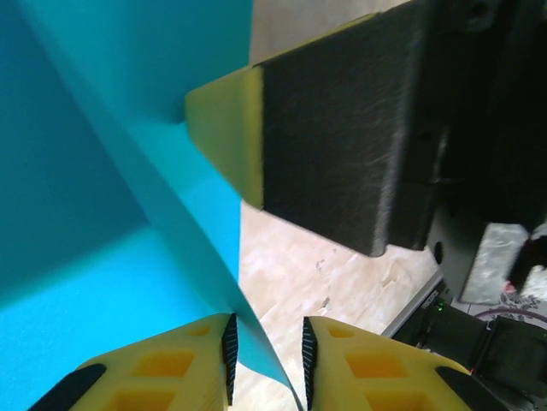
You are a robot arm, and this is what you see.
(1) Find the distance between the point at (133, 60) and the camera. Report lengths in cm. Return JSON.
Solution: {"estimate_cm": 9.6}
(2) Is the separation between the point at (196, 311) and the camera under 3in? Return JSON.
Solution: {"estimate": false}
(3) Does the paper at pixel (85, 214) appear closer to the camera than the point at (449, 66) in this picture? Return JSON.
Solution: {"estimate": false}
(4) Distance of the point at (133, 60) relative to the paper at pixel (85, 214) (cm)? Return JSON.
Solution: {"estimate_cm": 4.7}
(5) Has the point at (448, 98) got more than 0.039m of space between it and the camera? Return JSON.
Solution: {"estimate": true}
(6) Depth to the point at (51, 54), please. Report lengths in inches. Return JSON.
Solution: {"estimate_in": 3.2}
